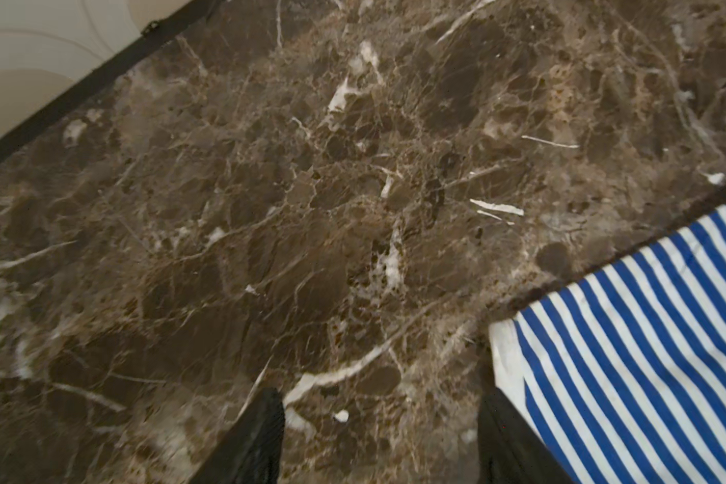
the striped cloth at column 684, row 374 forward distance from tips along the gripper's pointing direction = 1.6 inches
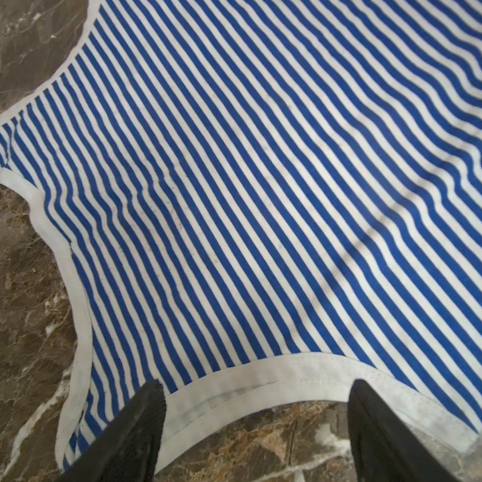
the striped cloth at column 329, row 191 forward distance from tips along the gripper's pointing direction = 3.9 inches
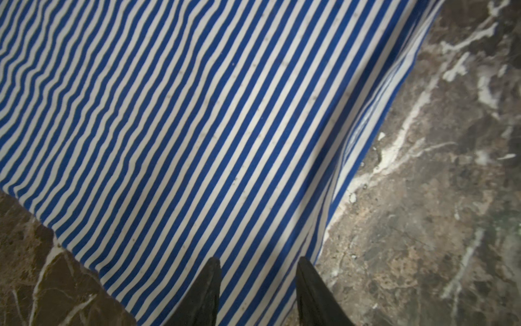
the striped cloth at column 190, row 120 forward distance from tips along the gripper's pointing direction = 2.7 inches
